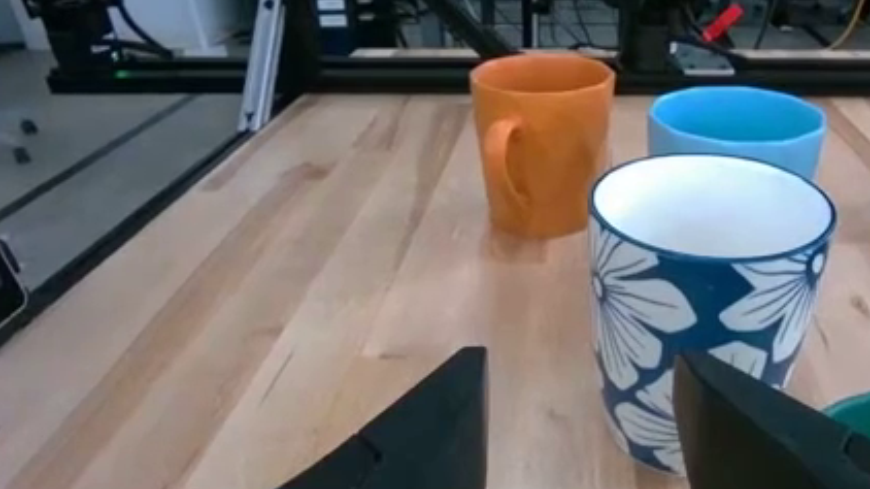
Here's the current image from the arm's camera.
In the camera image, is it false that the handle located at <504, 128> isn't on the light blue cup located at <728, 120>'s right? no
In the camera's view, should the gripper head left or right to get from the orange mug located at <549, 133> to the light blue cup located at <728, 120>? right
